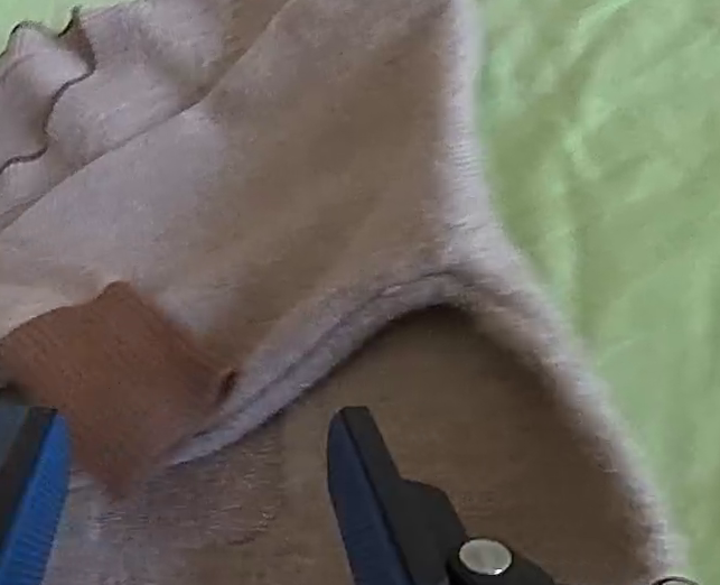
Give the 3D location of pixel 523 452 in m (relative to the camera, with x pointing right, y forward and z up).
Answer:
(0.039, 0.156, -0.037)

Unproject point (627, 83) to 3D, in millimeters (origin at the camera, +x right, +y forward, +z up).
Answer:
(84, 192, 60)

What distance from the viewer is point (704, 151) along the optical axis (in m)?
0.172

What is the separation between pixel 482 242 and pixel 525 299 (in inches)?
0.84

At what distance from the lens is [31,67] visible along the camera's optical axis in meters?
0.314

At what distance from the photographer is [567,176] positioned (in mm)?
191

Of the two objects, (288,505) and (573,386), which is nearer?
(573,386)

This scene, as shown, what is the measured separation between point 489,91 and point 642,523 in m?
0.145

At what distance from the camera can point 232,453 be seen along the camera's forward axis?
21.3cm

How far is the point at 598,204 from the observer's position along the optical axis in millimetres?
183

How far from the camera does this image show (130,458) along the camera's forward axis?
7.47 inches

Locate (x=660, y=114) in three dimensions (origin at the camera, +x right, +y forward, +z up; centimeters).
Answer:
(8.9, 18.3, 4.8)

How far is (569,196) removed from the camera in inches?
7.42

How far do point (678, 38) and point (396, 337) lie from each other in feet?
0.416

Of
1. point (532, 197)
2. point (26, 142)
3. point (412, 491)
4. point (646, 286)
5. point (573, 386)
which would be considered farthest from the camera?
point (26, 142)

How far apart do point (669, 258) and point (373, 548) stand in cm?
11.6

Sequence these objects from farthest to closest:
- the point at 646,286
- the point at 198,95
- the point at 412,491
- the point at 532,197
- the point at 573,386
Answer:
1. the point at 198,95
2. the point at 532,197
3. the point at 646,286
4. the point at 573,386
5. the point at 412,491

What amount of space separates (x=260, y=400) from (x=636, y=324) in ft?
0.360

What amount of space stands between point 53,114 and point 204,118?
88mm

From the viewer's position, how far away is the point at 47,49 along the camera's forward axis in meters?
0.318

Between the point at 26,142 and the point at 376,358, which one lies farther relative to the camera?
the point at 26,142

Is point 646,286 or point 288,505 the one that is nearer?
point 646,286

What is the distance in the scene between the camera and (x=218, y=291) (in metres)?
0.235
